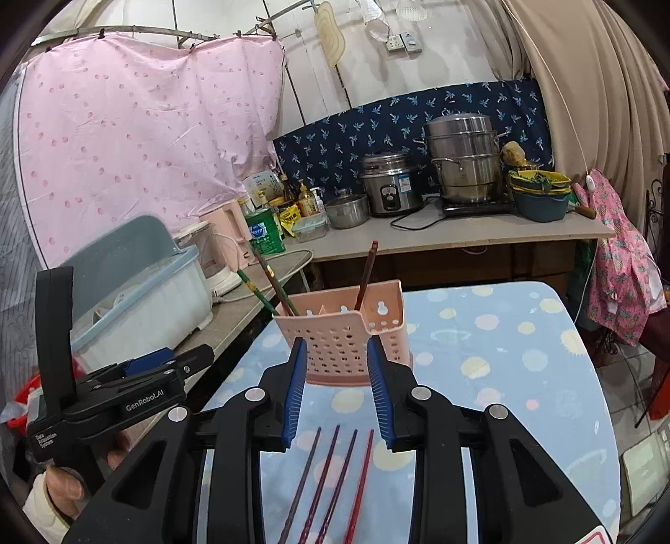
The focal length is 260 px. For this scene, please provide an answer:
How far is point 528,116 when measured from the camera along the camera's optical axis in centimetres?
72.1

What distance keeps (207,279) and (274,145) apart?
3.135ft

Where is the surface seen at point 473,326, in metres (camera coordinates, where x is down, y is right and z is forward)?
(0.082, 0.249, 0.421)

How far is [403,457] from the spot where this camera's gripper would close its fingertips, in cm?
23.8

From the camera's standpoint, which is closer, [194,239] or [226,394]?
[226,394]

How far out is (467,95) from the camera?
0.843 metres

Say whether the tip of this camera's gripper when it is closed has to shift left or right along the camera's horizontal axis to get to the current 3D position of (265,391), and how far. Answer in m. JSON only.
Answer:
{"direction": "left", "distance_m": 0.025}

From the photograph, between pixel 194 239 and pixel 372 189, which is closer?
pixel 194 239

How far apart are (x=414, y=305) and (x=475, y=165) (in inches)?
22.39

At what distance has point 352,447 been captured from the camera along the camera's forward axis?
293 mm

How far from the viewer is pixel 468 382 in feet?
1.065

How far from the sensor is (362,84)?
1065mm

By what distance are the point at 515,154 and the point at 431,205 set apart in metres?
0.454

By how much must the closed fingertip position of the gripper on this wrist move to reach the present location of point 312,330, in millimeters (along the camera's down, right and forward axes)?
(32, -35, 228)

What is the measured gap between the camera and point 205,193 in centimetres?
90.1

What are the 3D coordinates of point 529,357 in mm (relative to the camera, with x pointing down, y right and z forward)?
(118, 300, 311)

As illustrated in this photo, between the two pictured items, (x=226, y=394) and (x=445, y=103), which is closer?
(x=226, y=394)

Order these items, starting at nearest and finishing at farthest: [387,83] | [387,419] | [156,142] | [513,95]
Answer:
[387,419], [156,142], [513,95], [387,83]

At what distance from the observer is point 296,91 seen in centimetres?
117.6

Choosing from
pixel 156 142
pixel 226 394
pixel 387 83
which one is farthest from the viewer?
pixel 387 83

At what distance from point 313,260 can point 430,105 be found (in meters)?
0.896

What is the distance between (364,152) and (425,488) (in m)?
1.333

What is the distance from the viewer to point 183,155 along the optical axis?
0.766 metres

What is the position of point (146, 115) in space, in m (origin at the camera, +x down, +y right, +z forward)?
(-0.574, -0.657, 0.571)

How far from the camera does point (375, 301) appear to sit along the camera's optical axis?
38.3cm

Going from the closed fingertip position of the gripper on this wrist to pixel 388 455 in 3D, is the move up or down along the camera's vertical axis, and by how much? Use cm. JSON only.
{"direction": "down", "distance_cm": 18.3}

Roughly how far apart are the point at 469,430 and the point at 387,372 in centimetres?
3.8
